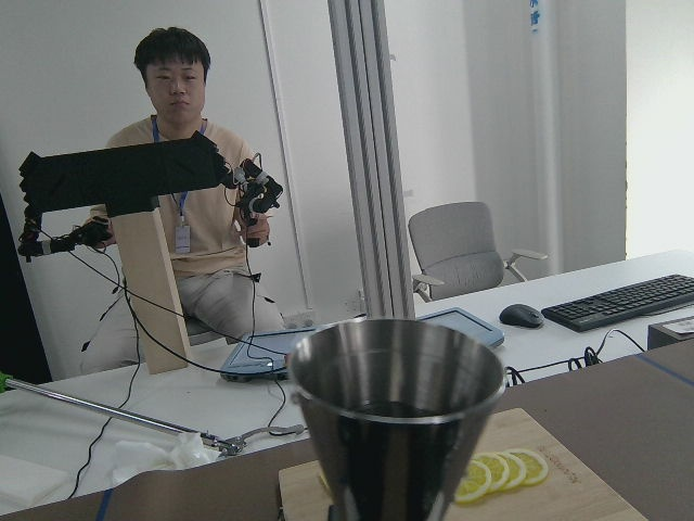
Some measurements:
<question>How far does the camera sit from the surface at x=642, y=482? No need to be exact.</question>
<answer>About 54 centimetres.</answer>
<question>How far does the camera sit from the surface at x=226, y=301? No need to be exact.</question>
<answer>About 157 centimetres.</answer>
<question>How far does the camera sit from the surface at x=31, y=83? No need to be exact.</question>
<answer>About 216 centimetres.</answer>
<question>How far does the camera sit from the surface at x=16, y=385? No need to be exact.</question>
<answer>About 107 centimetres.</answer>
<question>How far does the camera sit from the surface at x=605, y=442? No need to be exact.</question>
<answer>About 61 centimetres.</answer>
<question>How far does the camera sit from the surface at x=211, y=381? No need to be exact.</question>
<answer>About 116 centimetres.</answer>
